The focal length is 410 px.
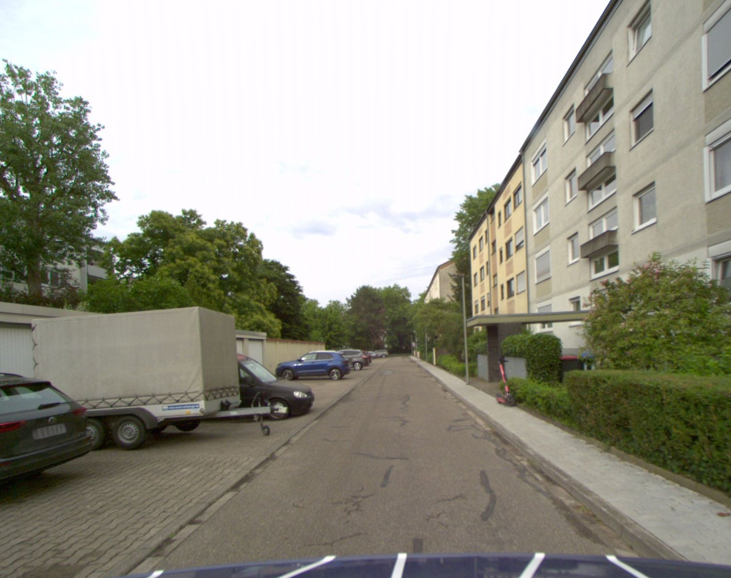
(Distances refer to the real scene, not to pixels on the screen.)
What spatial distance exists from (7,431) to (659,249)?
1455 cm

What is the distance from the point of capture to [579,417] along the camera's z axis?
567 centimetres

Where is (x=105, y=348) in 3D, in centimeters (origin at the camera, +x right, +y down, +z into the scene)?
(-459, 112, 764)

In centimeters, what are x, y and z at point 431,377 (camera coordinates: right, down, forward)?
(396, 521, 2334)

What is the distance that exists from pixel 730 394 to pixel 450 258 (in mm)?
48360

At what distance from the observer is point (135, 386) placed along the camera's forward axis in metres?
7.45

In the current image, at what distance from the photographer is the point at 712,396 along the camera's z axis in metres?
3.72

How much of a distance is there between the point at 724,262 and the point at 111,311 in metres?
27.9

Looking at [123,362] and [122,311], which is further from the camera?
[122,311]

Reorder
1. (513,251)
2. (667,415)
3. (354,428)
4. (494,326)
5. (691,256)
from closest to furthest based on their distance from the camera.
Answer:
(667,415) → (354,428) → (691,256) → (494,326) → (513,251)

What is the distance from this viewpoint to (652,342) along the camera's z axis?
6.56m

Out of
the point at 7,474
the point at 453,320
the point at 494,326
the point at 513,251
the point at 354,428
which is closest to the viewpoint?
the point at 7,474

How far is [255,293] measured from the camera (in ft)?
120

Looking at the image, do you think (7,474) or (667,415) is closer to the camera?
(667,415)

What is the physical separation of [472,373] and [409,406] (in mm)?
8033

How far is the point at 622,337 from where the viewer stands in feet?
22.3

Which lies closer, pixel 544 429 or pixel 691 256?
pixel 544 429

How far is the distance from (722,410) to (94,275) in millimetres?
48768

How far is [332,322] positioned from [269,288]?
3753 cm

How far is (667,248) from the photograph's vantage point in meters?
11.1

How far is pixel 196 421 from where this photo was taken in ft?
23.6

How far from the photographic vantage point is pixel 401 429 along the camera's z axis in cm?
816

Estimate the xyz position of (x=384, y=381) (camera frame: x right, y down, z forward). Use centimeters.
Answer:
(104, 480, 2050)
